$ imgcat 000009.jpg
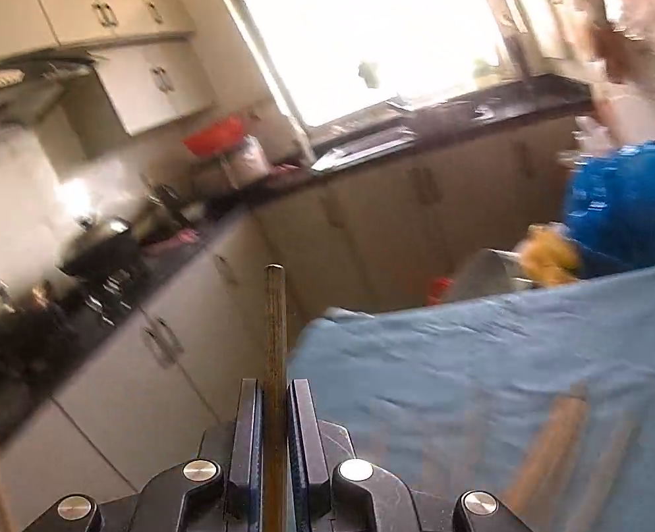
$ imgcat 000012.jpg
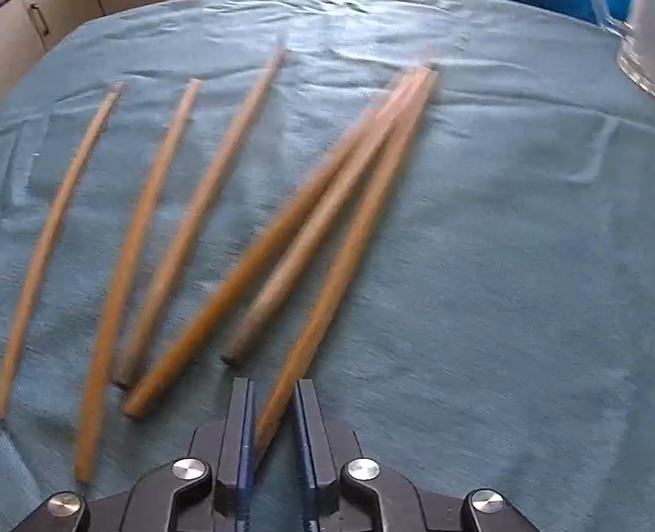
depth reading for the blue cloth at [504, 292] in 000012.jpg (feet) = 0.5
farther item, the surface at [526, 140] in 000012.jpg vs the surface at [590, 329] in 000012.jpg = surface at [526, 140] in 000012.jpg
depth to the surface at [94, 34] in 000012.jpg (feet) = 1.1
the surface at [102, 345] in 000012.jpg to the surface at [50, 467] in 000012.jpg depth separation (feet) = 0.1
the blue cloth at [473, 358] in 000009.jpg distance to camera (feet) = 1.6
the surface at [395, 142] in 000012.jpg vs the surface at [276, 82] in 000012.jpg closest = surface at [395, 142] in 000012.jpg
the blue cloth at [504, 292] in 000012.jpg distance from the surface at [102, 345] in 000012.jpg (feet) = 0.5
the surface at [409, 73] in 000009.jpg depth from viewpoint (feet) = 5.9
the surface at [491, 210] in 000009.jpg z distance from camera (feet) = 4.6
